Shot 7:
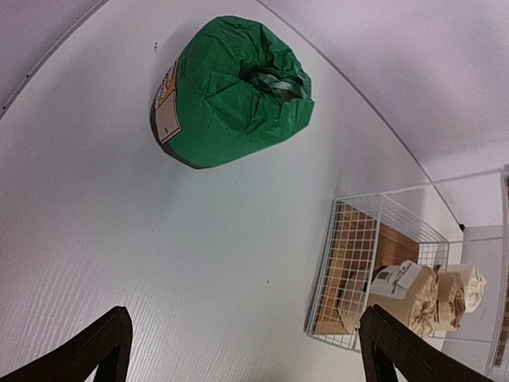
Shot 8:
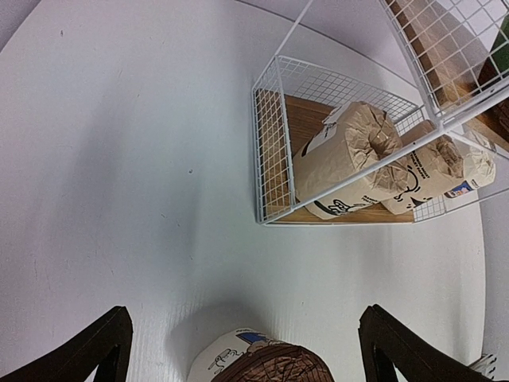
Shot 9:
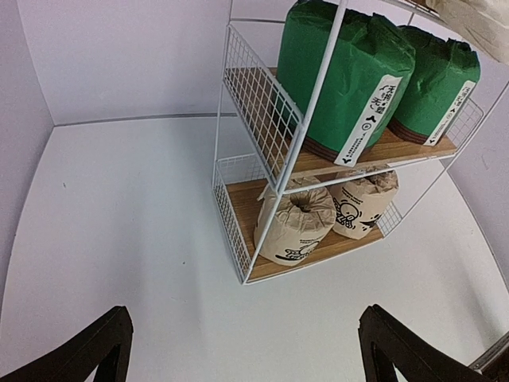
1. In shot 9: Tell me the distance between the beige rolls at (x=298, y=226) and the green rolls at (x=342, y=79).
Around 8.2 inches
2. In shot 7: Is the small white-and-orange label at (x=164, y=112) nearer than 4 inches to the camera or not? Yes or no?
No
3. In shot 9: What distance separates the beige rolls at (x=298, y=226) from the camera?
Around 13.4 inches
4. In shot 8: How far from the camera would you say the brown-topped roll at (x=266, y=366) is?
Around 6.7 inches
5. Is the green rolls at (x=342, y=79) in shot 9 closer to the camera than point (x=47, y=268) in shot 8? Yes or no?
Yes
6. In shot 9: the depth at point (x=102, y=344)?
Around 2.8 inches
